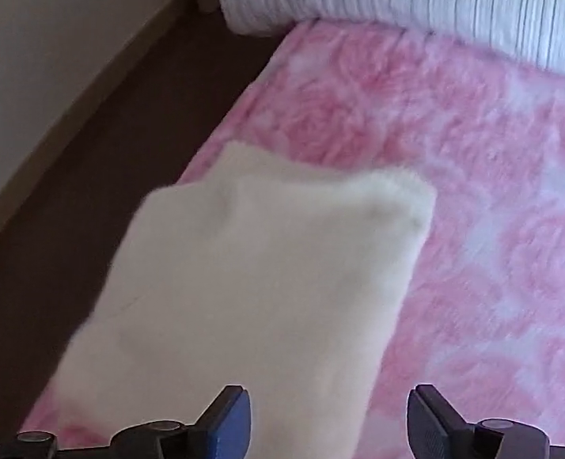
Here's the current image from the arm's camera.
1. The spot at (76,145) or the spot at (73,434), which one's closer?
The closer one is the spot at (73,434).
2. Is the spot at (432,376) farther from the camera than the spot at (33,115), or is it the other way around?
The spot at (33,115), I'd say.
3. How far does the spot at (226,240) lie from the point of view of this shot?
501 millimetres, roughly.
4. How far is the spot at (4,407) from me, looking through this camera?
Roughly 1090 millimetres from the viewpoint.
